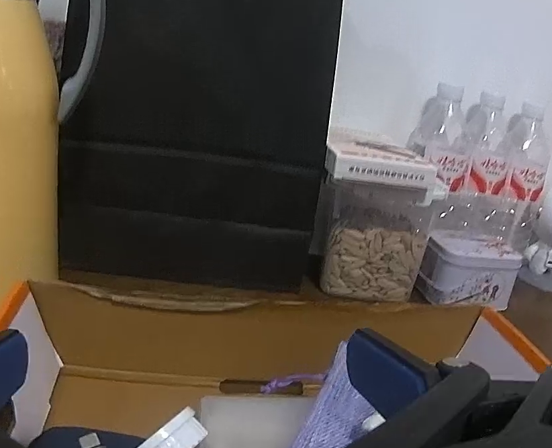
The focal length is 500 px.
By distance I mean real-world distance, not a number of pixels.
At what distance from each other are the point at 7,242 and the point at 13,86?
113 millimetres

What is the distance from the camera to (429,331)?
0.349m

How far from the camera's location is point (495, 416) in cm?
8.8

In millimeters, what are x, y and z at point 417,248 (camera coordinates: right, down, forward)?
(142, 25, 489)

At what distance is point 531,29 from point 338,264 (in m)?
0.409

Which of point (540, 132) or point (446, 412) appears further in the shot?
point (540, 132)

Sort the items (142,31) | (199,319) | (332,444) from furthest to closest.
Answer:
(142,31), (199,319), (332,444)

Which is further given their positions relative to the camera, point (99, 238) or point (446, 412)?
point (99, 238)

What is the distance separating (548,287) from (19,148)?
0.633 metres

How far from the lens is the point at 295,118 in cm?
45.0

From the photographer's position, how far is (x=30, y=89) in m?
0.310

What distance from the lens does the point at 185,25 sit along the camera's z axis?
42.4 centimetres

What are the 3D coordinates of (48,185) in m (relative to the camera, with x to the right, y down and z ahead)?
(-0.173, -0.029, 0.355)

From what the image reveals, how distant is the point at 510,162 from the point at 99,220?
1.575 ft

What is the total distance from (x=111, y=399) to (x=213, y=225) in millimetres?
214

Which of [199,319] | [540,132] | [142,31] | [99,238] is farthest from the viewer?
[540,132]

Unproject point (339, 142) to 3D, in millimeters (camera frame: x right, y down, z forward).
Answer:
(63, -78, 484)

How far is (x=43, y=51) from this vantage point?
0.322m

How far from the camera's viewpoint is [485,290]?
510mm

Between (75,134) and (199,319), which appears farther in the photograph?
(75,134)

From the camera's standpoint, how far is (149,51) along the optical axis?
428 mm

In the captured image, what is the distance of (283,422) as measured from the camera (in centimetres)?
24.9

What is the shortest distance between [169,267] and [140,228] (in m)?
0.048
